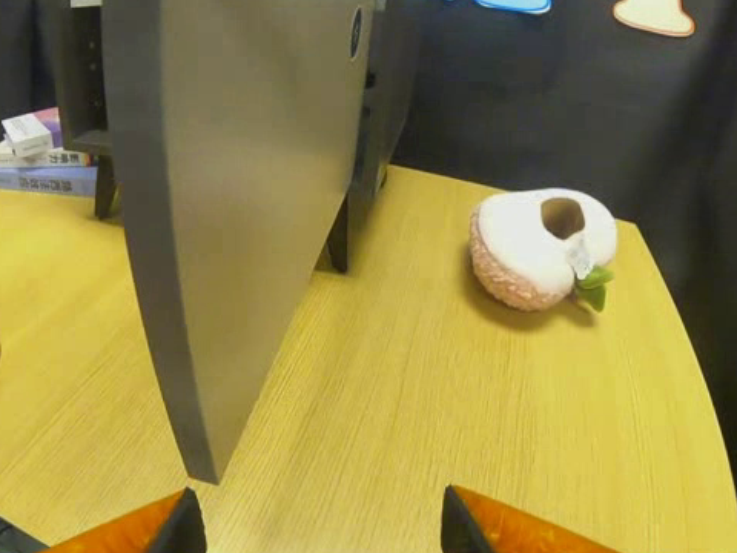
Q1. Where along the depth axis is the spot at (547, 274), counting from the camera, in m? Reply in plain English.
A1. In camera coordinates, the spot at (547, 274) has a depth of 0.458 m.

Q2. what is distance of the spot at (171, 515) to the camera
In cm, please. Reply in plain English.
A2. The spot at (171, 515) appears at a camera distance of 11.8 cm.

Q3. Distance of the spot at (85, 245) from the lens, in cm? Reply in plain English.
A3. From the viewpoint of this photo, the spot at (85, 245) is 50.1 cm away.

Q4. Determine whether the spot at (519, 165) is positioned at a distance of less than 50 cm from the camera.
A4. No

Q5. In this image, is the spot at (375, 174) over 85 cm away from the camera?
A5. No

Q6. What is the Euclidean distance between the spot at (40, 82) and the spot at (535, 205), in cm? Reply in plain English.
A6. The segment joining the spot at (40, 82) and the spot at (535, 205) has a length of 104.4 cm.

